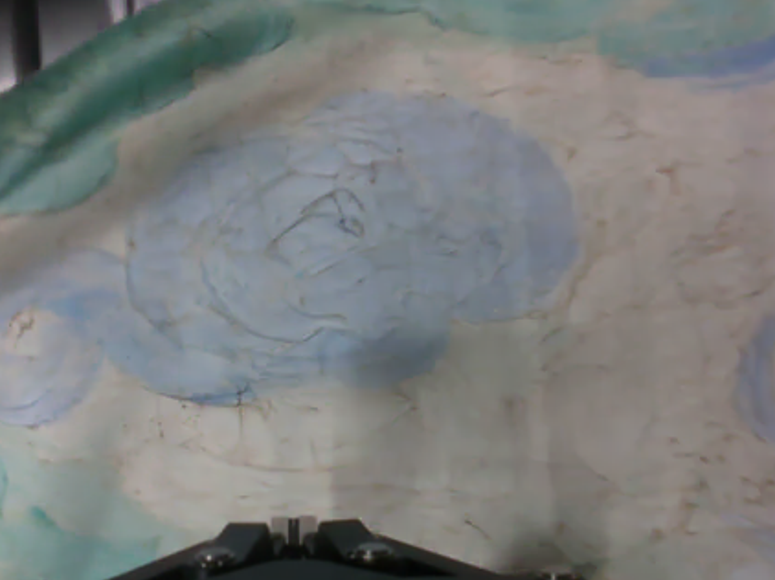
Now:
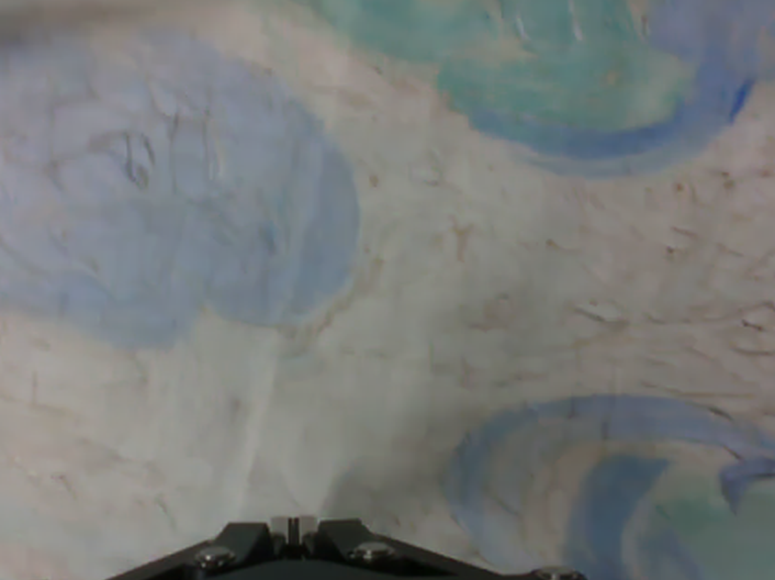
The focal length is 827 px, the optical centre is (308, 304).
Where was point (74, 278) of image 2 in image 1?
[323, 338]
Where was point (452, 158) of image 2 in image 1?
[635, 109]
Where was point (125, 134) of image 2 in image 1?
[331, 195]
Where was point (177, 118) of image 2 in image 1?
[373, 164]
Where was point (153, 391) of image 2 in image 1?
[430, 418]
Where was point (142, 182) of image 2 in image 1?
[359, 229]
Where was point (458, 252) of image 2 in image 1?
[670, 189]
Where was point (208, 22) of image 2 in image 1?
[376, 70]
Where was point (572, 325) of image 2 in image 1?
out of view
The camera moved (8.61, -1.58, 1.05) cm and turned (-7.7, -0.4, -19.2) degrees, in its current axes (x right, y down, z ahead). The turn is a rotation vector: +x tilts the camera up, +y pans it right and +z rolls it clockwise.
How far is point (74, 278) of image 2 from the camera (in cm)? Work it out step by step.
Same point in image 1: (323, 338)
Lens distortion: small
Without the rotation = (323, 338) rotated by (7.7, 0.4, 19.2) degrees = (335, 233)
Disparity in x = 335 − 74 = 261 px
Pixels from centre = 335 − 308 = 27 px
Depth = (focal length × move right − pixels from centre × move ahead) ÷ disparity = (827 × 8.61 − 27 × 1.05) ÷ 261 = (7120.47 − 28.35) ÷ 261 = 7092.12 ÷ 261 = 27.2 cm
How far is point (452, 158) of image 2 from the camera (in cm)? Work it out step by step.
Same point in image 1: (635, 109)
Lens distortion: small
Without the rotation = (635, 109) rotated by (7.7, 0.4, 19.2) degrees = (719, 115)
Disparity in x = 719 − 452 = 267 px
Pixels from centre = 719 − 308 = 411 px
Depth = (focal length × move right − pixels from centre × move ahead) ÷ disparity = (827 × 8.61 − 411 × 1.05) ÷ 267 = (7120.47 − 431.55) ÷ 267 = 6688.92 ÷ 267 = 25.1 cm
